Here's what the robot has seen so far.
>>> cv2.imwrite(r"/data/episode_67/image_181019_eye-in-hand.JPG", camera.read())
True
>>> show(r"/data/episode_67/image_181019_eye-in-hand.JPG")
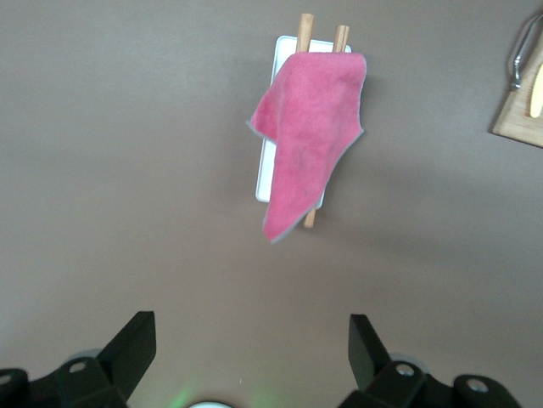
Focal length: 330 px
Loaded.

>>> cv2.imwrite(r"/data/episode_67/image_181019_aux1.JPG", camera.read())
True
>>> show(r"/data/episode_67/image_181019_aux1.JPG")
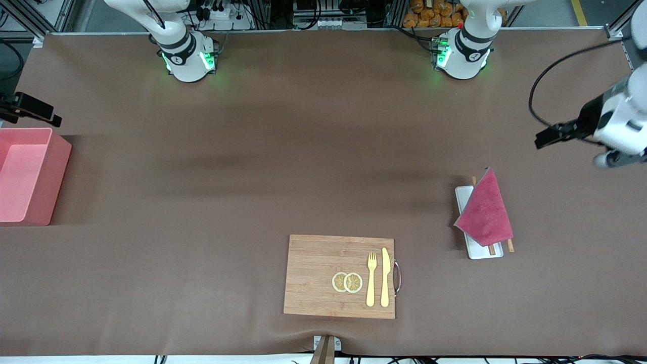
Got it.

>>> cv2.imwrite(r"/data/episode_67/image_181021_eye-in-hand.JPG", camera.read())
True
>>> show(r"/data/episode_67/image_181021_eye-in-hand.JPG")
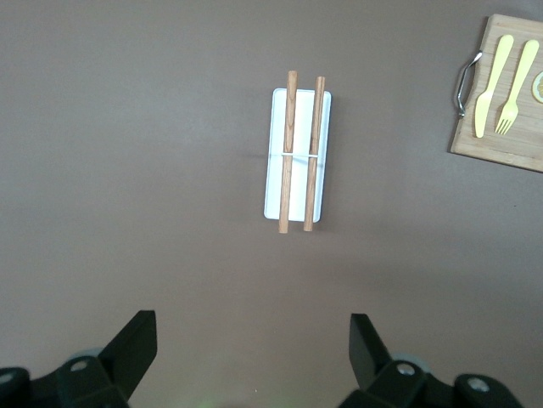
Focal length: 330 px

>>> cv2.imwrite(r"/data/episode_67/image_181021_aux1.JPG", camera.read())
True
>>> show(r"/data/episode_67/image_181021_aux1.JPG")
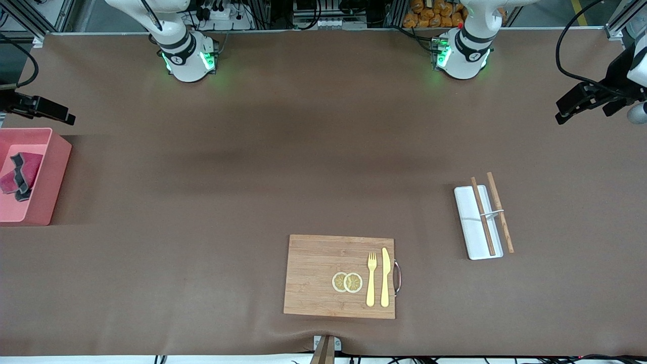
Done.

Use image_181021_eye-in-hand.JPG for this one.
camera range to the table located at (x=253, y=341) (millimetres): 671
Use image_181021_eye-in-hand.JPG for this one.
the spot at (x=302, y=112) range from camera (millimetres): 581
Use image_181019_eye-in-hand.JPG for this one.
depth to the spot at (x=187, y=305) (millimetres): 594
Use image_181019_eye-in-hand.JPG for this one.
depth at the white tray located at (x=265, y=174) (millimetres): 516
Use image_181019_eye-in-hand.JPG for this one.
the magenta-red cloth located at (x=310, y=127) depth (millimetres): 375
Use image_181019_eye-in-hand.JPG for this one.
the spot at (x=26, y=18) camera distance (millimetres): 474
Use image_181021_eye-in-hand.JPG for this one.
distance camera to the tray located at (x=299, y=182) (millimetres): 574
